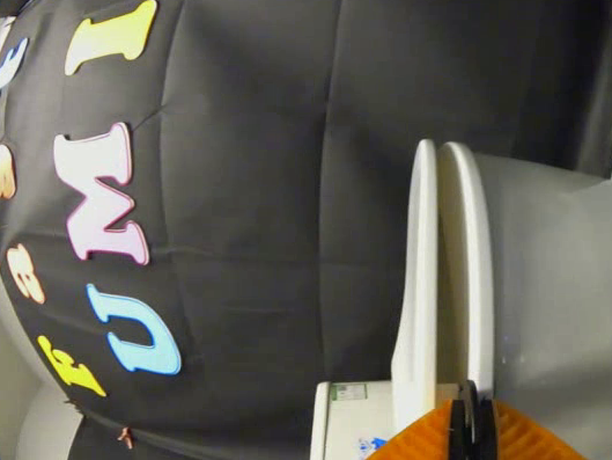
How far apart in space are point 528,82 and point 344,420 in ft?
2.25

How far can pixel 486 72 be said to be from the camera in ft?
1.86

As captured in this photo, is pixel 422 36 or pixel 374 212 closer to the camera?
pixel 422 36

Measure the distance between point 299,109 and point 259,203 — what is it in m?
0.22

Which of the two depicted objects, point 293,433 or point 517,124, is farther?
point 293,433

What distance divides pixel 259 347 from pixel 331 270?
31.9 cm

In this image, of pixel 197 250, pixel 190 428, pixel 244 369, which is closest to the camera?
pixel 197 250

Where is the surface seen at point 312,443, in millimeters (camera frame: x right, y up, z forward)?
(-19, -276, 383)

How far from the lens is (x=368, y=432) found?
0.37m

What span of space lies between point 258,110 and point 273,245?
0.30 meters

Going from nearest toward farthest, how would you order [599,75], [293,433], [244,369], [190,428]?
[599,75]
[244,369]
[293,433]
[190,428]

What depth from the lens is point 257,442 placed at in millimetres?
1108

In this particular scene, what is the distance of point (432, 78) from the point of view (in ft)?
1.96

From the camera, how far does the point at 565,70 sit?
522 mm

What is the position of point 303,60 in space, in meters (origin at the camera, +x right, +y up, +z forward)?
(-0.034, 0.345, 0.637)

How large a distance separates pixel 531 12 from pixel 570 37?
0.10 meters

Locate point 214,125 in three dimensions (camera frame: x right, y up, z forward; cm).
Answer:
(-19.9, 22.7, 72.2)

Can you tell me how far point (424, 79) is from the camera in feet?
1.97

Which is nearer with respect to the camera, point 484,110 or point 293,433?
point 484,110

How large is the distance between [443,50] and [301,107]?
0.28 m

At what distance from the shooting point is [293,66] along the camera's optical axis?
64.6 centimetres

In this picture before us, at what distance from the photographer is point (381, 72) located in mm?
614

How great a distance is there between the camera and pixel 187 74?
2.280 feet
